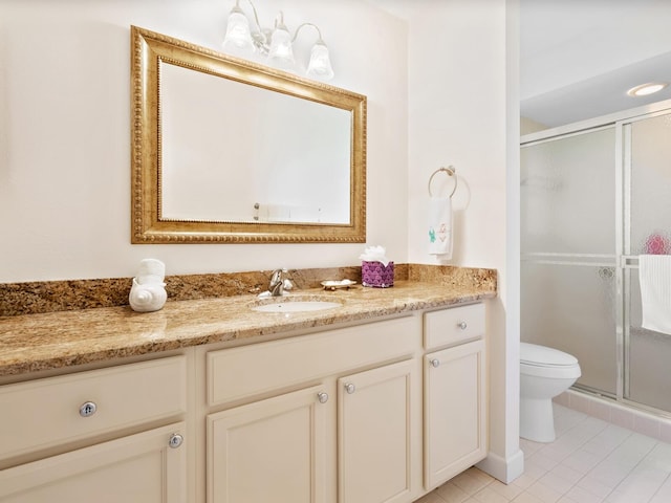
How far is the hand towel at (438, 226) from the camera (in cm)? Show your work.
Edges: (439, 196), (439, 256)
True size ≈ 30.6 cm
Apparent size = 256 - 196 = 60 px
Focal length ≈ 340 px
Depth = focal length * true size / apparent size = 340 * 30.6 / 60 = 173.4 cm
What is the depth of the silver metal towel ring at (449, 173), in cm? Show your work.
Edges: (449, 165), (449, 197)
True size ≈ 17.5 cm
Apparent size = 197 - 165 = 32 px
Depth = focal length * true size / apparent size = 340 * 17.5 / 32 = 185.9 cm
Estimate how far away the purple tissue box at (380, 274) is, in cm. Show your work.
Edges: (361, 274), (394, 274)
True size ≈ 16.9 cm
Apparent size = 394 - 361 = 33 px
Depth = focal length * true size / apparent size = 340 * 16.9 / 33 = 174.1 cm
